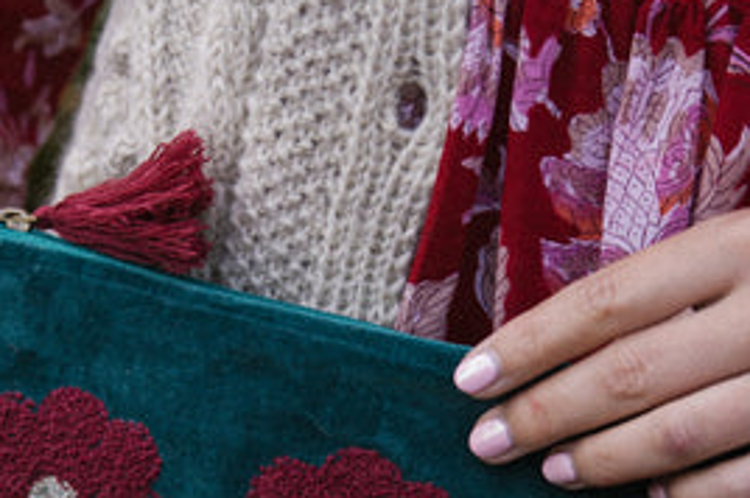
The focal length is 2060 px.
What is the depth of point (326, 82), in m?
0.523
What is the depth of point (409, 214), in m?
0.531
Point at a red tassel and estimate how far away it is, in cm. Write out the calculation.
Position in the image: (144, 211)
Endpoints: (37, 228), (211, 188)
Size in the image = √((211 − 37)² + (228 − 188)²) = 179 px
Real size ≈ 4.5 cm
Distance = focal length × real size ÷ size in the image = 2060 × 4.5 ÷ 179 = 51.8 cm
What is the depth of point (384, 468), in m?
0.520
